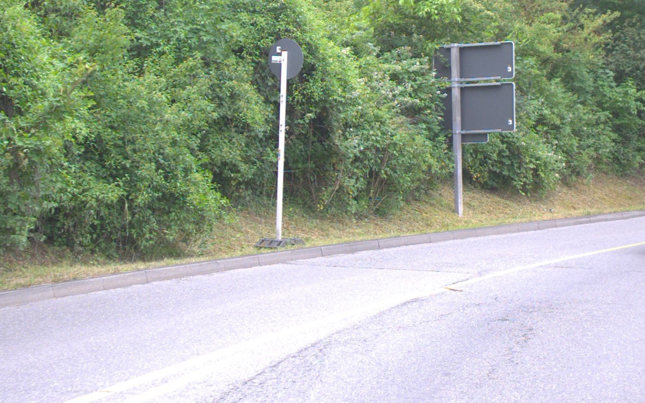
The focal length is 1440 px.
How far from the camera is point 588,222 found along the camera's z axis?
30.4 metres

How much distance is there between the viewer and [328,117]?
26.1 metres

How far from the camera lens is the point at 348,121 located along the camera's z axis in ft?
78.5

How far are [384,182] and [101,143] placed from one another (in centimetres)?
966

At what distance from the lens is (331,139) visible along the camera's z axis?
85.2ft

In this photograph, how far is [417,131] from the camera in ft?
88.1

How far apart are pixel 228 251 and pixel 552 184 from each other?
15.5m

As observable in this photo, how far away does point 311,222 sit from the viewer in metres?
24.4

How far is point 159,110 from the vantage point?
18.1 m

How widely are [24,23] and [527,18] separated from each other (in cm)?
2419

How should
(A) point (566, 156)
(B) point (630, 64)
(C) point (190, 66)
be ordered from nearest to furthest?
(C) point (190, 66) → (A) point (566, 156) → (B) point (630, 64)

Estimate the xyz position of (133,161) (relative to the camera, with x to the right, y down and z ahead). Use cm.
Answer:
(-240, -51, 1825)

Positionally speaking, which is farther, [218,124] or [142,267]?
[218,124]

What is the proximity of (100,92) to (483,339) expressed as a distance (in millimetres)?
5472

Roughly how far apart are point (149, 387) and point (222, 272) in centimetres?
835

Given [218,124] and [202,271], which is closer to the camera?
[202,271]

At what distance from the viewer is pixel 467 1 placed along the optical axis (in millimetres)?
30440

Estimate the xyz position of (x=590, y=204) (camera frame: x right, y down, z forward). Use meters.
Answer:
(6.53, 0.06, 35.03)

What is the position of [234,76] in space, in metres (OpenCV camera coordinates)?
(-1.34, -1.91, 21.91)

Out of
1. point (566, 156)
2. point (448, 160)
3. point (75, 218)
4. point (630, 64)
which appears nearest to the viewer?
point (75, 218)

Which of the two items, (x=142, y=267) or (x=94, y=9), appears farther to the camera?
(x=94, y=9)

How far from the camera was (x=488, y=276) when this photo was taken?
18040mm

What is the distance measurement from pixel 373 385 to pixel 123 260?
8.99 m
